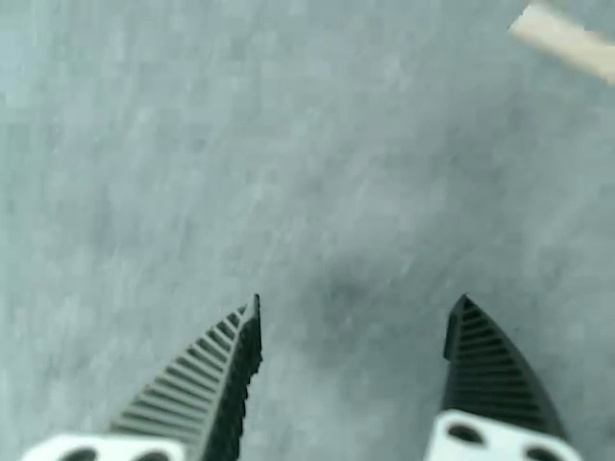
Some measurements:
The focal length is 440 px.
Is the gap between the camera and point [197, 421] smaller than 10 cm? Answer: Yes
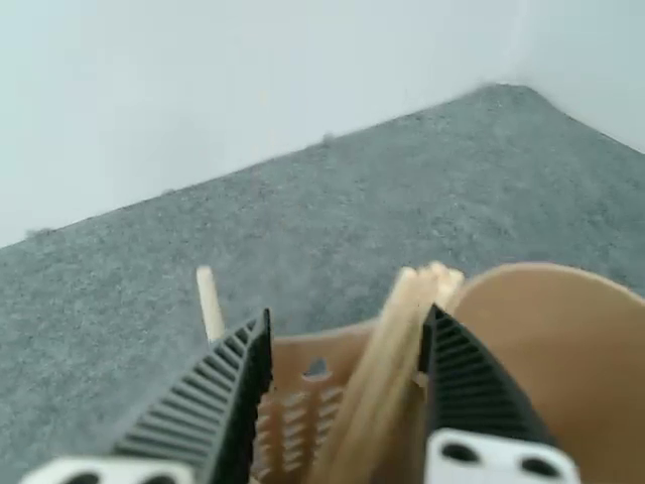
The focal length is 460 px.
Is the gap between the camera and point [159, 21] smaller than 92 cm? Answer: Yes
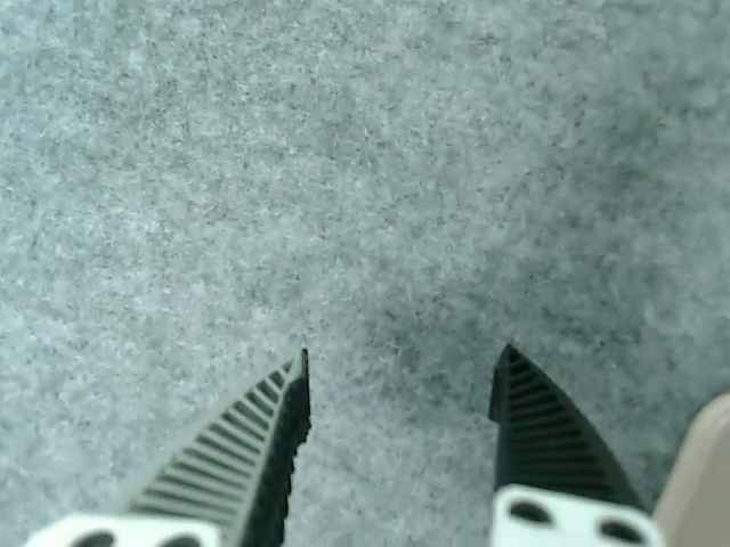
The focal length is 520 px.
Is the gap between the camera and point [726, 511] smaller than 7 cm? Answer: No
